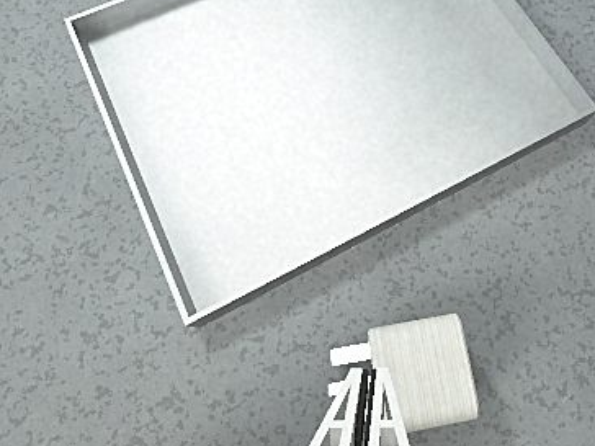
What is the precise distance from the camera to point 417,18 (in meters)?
0.241

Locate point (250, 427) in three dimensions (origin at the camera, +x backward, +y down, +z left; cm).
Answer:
(-20.7, 8.1, 1.6)

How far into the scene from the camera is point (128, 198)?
9.64 inches

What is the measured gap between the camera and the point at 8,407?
0.228m

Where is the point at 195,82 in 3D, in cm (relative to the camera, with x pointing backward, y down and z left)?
(-25.3, -7.3, 4.9)

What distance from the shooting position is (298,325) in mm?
213

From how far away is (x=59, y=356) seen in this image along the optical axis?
230 millimetres

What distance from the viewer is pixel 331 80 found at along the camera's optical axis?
0.240m

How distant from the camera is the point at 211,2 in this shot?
0.871 ft

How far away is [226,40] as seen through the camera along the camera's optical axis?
0.844ft
